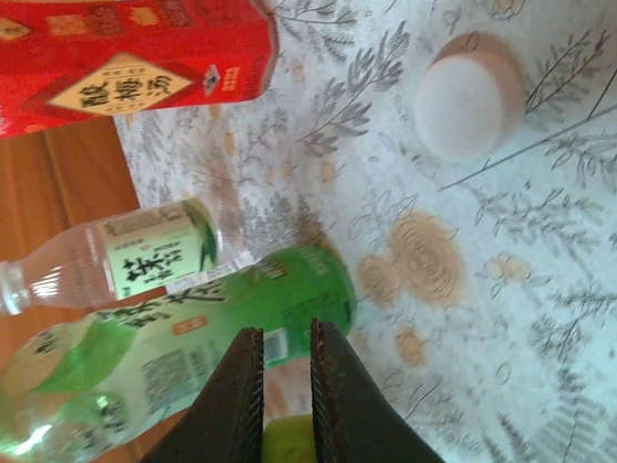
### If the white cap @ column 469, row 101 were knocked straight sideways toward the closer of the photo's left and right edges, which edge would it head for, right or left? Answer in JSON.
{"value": "right"}

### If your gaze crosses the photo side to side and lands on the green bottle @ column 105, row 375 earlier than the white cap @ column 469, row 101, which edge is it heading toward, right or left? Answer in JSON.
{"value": "right"}

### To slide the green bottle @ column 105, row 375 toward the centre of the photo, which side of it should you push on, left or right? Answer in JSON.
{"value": "left"}

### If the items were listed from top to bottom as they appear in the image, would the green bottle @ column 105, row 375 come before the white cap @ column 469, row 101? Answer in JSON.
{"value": "no"}

